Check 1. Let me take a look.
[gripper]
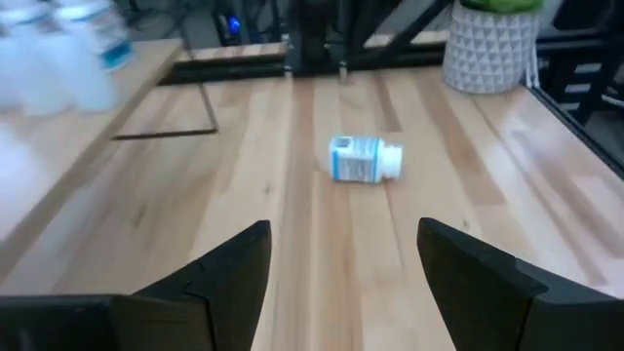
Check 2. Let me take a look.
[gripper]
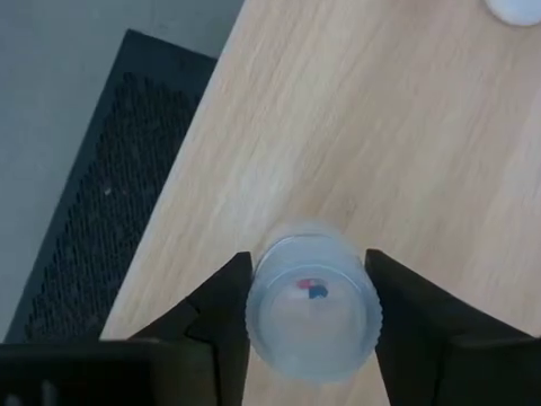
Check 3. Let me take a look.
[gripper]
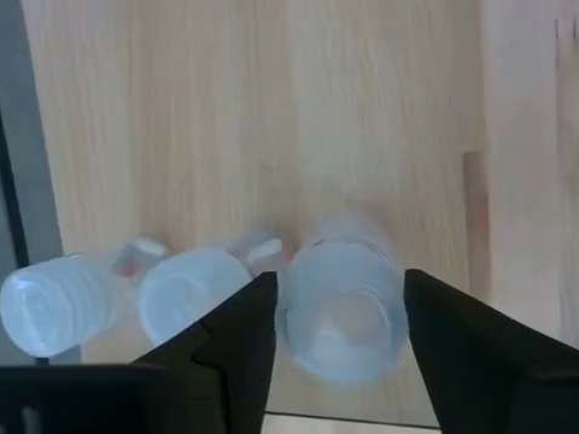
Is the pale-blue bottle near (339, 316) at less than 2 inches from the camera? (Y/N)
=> N.
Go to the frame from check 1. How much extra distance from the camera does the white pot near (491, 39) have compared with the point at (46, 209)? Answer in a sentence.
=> Relative to the camera, the white pot near (491, 39) is deeper than the point at (46, 209) by 10.4 inches.
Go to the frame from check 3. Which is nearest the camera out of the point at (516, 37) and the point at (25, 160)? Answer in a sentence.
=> Checking the point at (516, 37) against the point at (25, 160), the one with less depth is the point at (516, 37).
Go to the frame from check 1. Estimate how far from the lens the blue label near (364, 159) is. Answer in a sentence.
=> As far as I can tell, the blue label near (364, 159) is 14.4 inches from the camera.
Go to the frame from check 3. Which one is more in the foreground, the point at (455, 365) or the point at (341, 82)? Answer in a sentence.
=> The point at (455, 365) and the point at (341, 82) differ in depth, and the closer of them is the point at (455, 365).
